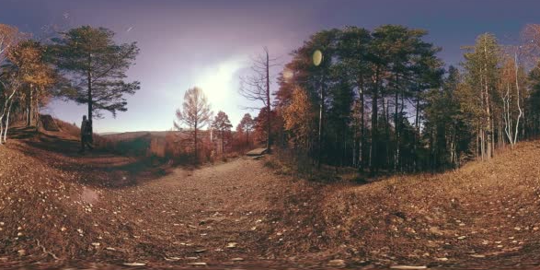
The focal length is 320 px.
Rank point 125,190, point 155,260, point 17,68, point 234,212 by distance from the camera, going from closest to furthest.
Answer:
1. point 155,260
2. point 234,212
3. point 125,190
4. point 17,68

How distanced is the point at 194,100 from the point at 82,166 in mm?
20581

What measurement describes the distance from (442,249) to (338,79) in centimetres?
2671

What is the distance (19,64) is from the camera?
22576 millimetres

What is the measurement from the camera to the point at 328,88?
3352 cm

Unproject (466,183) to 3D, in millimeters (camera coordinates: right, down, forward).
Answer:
(9827, 2433, 15982)

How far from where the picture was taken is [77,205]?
1109 centimetres

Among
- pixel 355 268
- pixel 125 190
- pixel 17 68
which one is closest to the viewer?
pixel 355 268

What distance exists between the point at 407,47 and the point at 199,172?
2504cm

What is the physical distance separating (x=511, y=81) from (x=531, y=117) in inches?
982

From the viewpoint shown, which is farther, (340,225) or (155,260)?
(340,225)

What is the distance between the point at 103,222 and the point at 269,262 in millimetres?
6065

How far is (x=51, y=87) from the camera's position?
30.9m

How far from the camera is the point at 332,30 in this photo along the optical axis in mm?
31746

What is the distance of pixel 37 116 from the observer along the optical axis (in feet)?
105

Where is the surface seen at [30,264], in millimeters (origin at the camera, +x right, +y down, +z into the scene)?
(-4536, 2443, 6043)

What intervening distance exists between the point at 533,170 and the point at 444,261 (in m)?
13.9

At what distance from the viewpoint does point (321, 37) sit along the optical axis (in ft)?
105

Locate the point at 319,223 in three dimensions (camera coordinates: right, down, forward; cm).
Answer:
(161, 286, 1036)

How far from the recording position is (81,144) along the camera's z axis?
29943 millimetres

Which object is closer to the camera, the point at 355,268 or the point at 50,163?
the point at 355,268

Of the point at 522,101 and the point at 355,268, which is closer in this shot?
the point at 355,268

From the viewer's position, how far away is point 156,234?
949 centimetres
